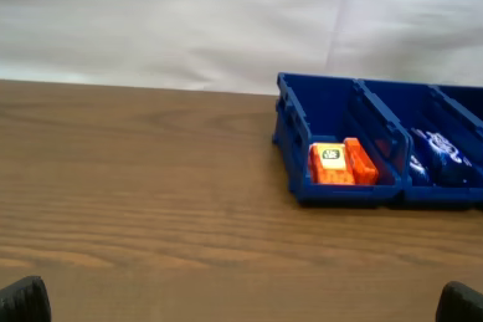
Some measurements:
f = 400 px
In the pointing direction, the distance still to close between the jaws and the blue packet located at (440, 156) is 309 mm.
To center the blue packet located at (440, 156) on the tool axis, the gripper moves 190 mm right and 108 mm down.
